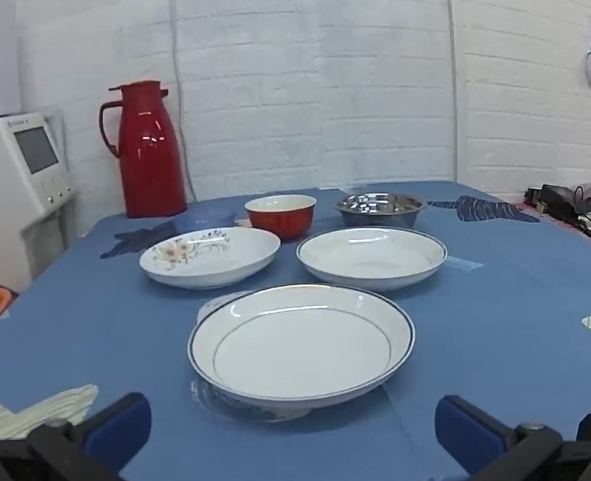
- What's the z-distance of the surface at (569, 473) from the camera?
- 0.071 metres.
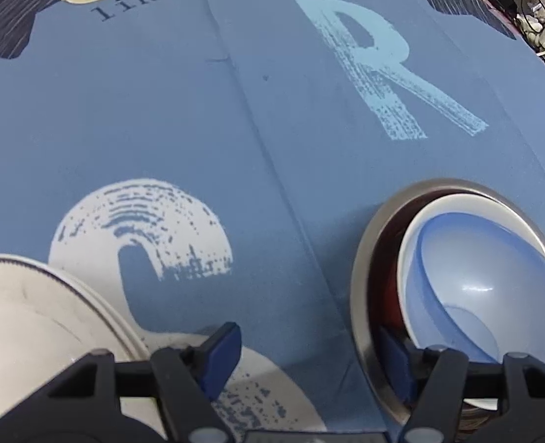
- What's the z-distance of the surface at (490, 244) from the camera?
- 0.166 metres.
